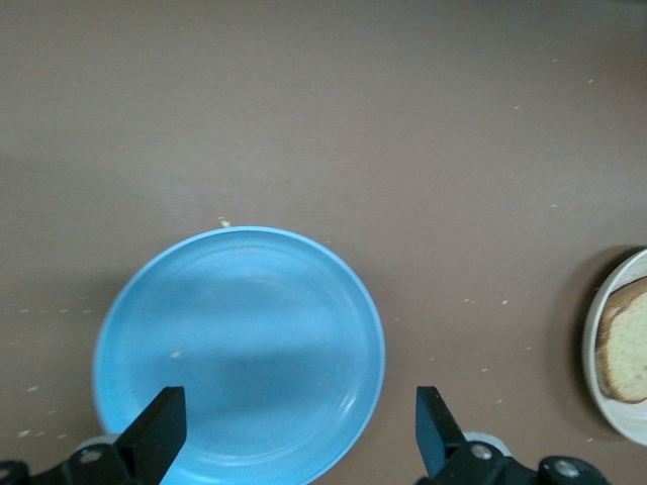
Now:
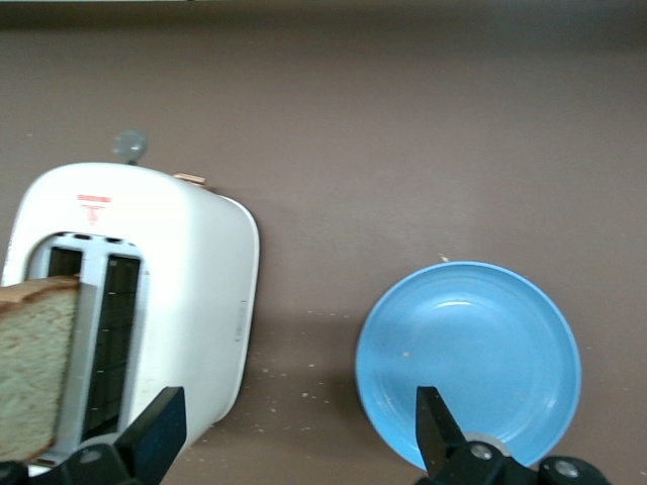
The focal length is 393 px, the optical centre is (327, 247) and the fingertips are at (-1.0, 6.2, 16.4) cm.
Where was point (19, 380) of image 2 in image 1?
out of view
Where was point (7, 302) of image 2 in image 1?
out of view
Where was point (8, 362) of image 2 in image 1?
out of view
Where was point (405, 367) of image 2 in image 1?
[175, 371]
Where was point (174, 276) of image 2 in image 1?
out of view
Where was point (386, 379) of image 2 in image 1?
[149, 389]
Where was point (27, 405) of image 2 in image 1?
out of view
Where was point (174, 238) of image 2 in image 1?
out of view
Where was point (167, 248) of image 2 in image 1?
out of view
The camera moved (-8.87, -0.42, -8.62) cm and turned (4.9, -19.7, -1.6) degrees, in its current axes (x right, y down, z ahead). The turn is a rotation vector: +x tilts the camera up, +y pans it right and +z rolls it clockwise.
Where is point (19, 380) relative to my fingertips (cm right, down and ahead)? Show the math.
In image 1: out of view, so can't triangulate
Depth by eye ≈ 21.9 cm
Right of the camera ≈ -17.3 cm
Down from the camera ≈ 7.5 cm
Offset = (right, down, depth) - fingertips = (-17.3, 7.5, 21.9) - (-1.0, 6.2, 16.4) = (-16.3, 1.3, 5.5) cm
Would closing now pinch that exact spot? no
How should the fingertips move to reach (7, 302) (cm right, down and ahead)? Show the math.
In image 1: out of view, so can't triangulate
Depth by eye ≈ 20.6 cm
Right of the camera ≈ -17.0 cm
Down from the camera ≈ 3.0 cm
Offset = (right, down, depth) - fingertips = (-17.0, 3.0, 20.6) - (-1.0, 6.2, 16.4) = (-16.0, -3.2, 4.2) cm
Would closing now pinch that exact spot? no
